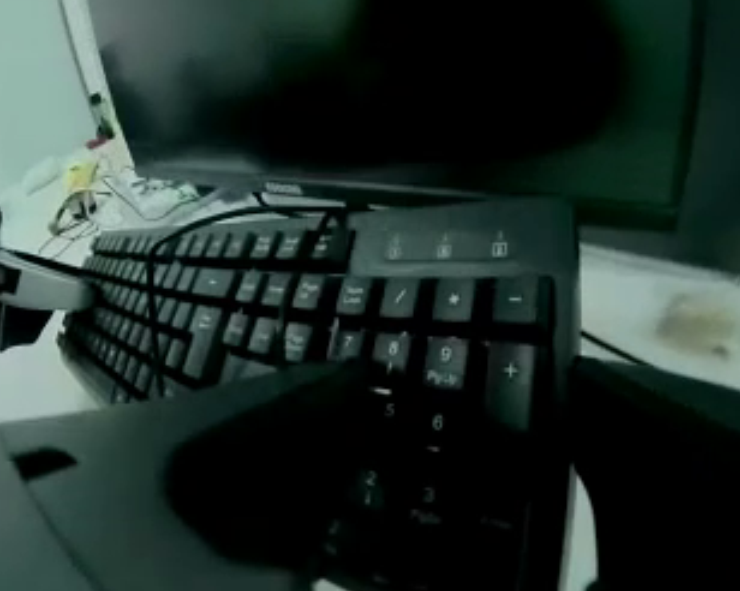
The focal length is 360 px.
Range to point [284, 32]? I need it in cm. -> Roughly 21.0cm.
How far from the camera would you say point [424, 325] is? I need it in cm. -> Estimated at 10.3cm.
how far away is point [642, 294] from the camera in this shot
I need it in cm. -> The depth is 24.8cm.
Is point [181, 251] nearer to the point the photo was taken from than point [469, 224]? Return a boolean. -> False
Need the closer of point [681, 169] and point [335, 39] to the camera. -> It looks like point [681, 169] is nearer.
